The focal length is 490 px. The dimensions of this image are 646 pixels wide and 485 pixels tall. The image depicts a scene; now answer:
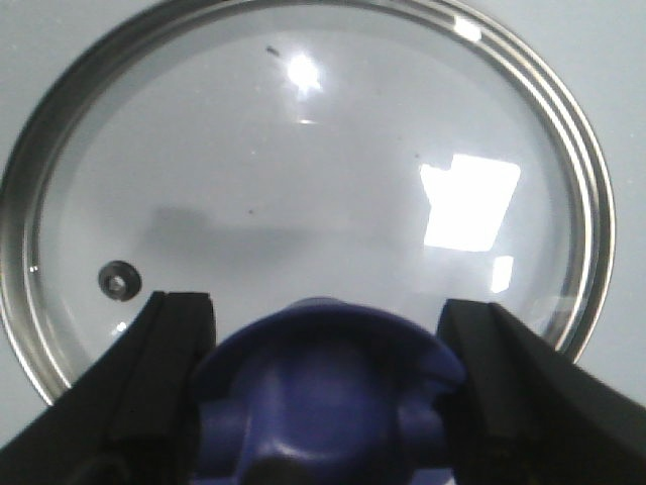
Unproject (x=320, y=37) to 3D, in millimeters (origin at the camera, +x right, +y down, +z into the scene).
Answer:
(-1, -46, 125)

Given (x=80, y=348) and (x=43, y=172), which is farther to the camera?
(x=80, y=348)

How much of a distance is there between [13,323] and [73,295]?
0.75 inches

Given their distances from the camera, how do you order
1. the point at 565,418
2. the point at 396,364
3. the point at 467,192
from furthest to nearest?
the point at 467,192
the point at 396,364
the point at 565,418

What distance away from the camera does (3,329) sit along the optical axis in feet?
0.499

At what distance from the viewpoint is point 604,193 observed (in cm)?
14.5

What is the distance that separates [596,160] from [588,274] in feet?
0.123

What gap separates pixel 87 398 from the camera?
7.6 cm

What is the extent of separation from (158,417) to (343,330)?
0.121 feet

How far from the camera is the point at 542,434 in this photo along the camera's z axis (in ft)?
0.254

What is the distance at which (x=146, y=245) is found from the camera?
145 mm

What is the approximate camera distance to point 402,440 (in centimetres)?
9.6

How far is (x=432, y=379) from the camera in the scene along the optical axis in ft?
0.303

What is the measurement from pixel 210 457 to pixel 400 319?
0.042 metres

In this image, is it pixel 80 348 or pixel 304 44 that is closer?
pixel 304 44

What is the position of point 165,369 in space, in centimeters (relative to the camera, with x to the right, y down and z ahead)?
(-2.7, 2.5, 8.4)

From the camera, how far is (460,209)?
0.147m

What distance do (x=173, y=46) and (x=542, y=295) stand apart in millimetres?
133

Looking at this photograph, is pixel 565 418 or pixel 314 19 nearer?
pixel 565 418

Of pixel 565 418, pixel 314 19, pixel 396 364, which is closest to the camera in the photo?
pixel 565 418

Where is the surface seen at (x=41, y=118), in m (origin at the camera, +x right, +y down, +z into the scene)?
(-0.071, -0.026, 0.126)

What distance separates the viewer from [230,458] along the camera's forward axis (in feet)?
0.297

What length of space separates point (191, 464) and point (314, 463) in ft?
0.076
